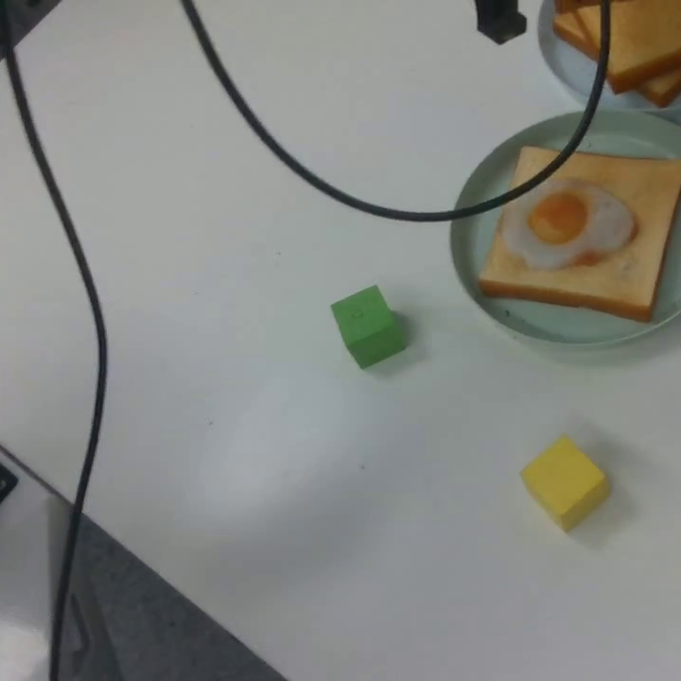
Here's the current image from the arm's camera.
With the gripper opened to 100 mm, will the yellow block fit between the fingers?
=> Yes.
